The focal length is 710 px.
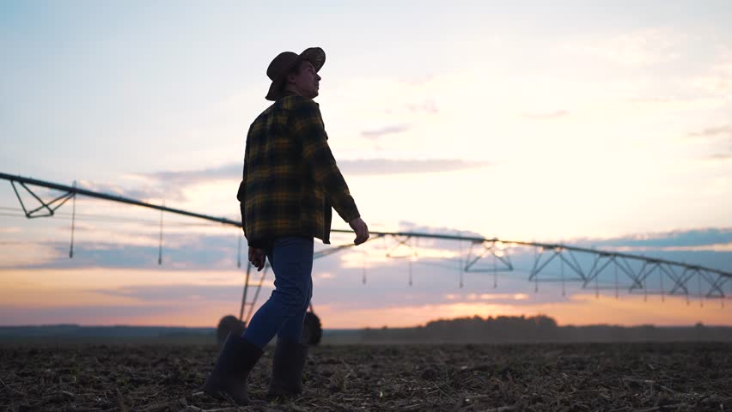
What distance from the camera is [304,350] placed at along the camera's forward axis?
531 centimetres

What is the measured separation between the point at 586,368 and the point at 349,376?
9.42ft

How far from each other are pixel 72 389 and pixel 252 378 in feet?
6.24

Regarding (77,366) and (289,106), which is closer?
(289,106)

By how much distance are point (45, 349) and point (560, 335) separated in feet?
187

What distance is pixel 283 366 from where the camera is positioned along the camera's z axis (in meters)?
5.17

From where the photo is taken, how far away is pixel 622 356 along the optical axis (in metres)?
11.1

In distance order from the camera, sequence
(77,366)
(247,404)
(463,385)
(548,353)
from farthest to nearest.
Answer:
(548,353), (77,366), (463,385), (247,404)

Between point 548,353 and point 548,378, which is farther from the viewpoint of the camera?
point 548,353

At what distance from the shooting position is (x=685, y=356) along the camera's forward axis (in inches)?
455

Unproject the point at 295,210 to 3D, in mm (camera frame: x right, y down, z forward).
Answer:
(-486, 32, 4902)

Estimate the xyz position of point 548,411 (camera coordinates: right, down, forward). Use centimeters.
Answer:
(117, 132, 458)

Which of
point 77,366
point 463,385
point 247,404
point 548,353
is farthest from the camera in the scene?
point 548,353

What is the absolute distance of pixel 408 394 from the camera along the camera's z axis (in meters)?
5.43

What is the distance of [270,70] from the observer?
17.5ft

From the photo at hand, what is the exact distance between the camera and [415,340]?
58.6 metres

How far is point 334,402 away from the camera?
192 inches

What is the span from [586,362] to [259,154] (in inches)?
229

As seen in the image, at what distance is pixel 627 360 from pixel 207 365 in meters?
5.71

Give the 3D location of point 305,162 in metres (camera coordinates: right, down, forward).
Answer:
(-0.43, -0.31, 5.05)

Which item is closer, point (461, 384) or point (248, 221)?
point (248, 221)

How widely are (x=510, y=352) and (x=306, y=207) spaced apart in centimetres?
908

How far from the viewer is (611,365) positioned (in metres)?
8.47
